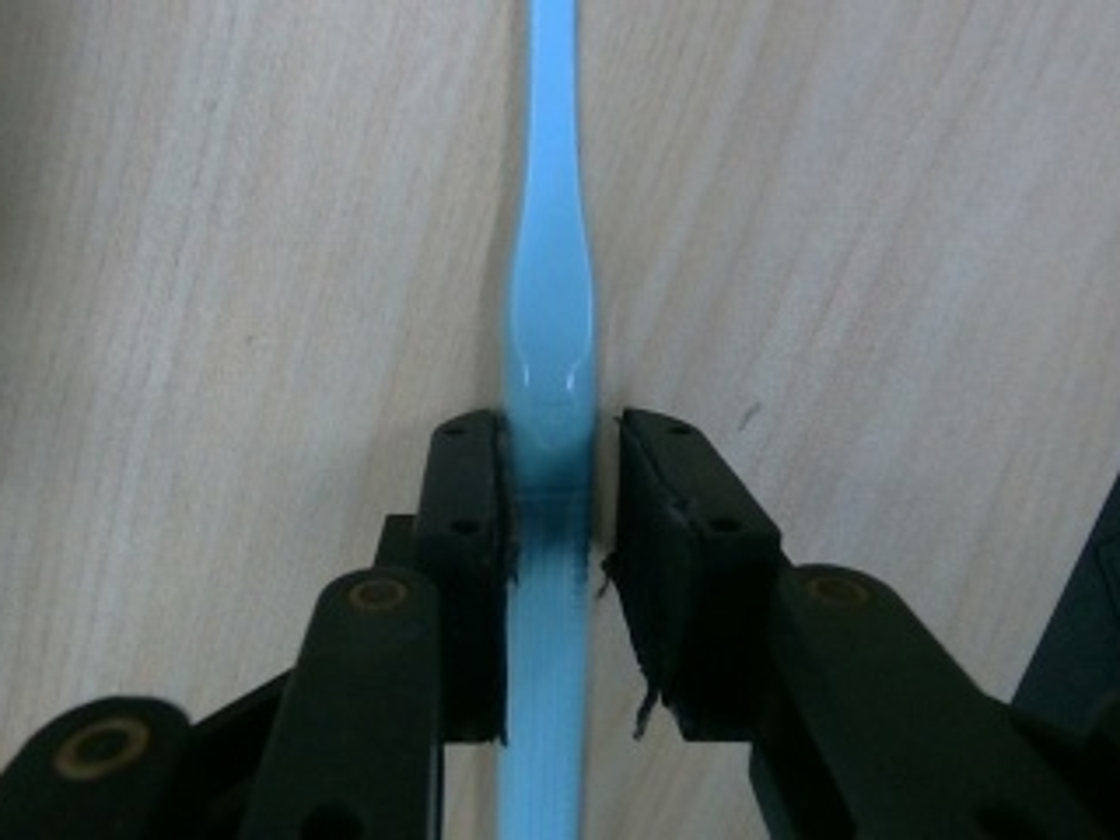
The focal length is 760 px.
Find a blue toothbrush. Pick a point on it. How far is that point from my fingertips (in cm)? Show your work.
Where the fingertips would meet: pixel (565, 470), depth ~ 11.4 cm
Blue toothbrush: pixel (554, 316), depth ~ 10.2 cm
Ahead = object depth - fingertip depth = 10.2 - 11.4 = -1.2 cm
Right of the fingertips ~ -0.2 cm
Down from the fingertips ~ -2.1 cm
Straight-line distance = sqrt(ahead**2 + right**2 + down**2) = sqrt((-1.2)**2 + (-0.2)**2 + (-2.1)**2) = 2.4 cm
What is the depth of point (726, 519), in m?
0.071
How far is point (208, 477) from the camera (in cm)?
10.6
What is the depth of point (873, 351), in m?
0.107
